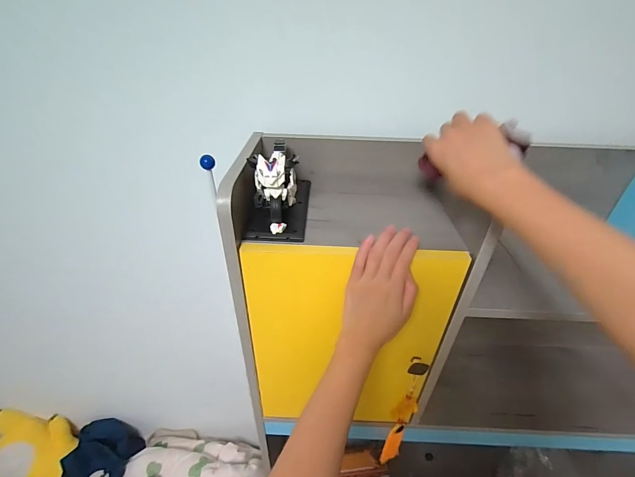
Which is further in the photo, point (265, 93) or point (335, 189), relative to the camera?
point (265, 93)

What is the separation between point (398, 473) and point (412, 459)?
81mm

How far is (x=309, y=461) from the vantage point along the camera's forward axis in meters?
0.280

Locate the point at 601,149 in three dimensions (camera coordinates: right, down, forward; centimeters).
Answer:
(44.1, -13.8, 49.3)

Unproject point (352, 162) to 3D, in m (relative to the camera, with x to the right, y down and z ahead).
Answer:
(0.060, -0.128, 0.533)

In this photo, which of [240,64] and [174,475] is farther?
[174,475]

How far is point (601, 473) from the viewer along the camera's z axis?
94.7cm

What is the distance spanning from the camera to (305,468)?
0.906ft

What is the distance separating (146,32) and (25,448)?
134.3cm

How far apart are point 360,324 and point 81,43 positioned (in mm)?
571

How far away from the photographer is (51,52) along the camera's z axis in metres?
0.432

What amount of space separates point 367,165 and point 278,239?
221 millimetres

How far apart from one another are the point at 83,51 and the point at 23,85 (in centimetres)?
12.8

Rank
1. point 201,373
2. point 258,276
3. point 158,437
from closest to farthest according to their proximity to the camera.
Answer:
point 258,276 → point 158,437 → point 201,373

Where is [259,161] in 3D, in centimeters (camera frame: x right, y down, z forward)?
(-7.0, -9.3, 38.3)

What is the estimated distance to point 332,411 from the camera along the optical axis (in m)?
0.316

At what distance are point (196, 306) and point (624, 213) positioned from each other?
2.003m

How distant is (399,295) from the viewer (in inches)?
14.77

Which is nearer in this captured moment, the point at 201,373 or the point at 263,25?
the point at 263,25

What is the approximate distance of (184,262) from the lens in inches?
78.79

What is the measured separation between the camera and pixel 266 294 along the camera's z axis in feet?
1.489

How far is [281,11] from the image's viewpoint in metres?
0.732

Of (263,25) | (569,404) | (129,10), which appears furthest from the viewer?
(263,25)
